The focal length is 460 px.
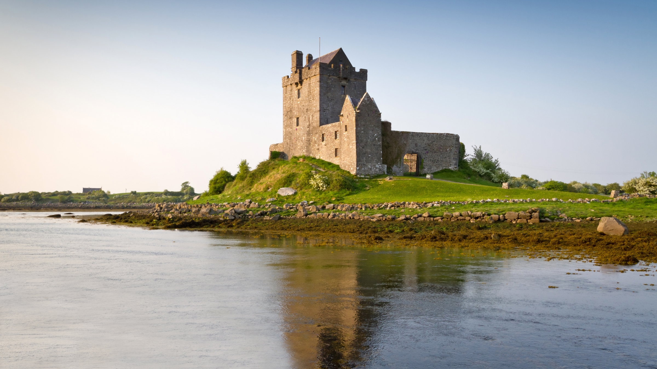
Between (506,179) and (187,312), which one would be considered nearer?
(187,312)

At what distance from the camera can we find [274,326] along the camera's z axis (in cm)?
805

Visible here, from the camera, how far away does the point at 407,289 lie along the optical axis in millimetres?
10930

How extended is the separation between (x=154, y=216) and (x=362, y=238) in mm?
25911

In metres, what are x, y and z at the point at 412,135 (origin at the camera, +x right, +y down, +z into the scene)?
(8.43, -4.85, 46.25)

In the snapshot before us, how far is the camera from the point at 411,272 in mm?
13164

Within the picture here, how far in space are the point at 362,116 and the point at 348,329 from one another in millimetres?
36055

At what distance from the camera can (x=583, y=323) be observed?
26.6 feet

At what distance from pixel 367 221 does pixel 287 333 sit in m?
20.5

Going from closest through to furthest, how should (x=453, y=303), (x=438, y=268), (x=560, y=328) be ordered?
(x=560, y=328), (x=453, y=303), (x=438, y=268)

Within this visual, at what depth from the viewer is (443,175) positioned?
4644cm

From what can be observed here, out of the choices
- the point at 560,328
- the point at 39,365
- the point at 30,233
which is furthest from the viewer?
the point at 30,233

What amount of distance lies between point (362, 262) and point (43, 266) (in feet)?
35.0

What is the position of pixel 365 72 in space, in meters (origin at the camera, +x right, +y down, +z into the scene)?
(4.06, -12.23, 50.31)

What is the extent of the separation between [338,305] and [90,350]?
454 cm

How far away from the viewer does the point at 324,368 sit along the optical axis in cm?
611

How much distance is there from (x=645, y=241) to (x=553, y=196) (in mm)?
14521

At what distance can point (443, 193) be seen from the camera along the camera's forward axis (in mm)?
35438

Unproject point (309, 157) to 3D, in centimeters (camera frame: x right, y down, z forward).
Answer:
(-206, -291, 4947)

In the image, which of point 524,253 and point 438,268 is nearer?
point 438,268

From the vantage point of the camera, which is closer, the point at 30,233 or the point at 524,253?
the point at 524,253

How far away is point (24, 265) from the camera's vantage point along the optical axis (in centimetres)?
1585

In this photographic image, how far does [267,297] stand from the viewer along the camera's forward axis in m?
10.3
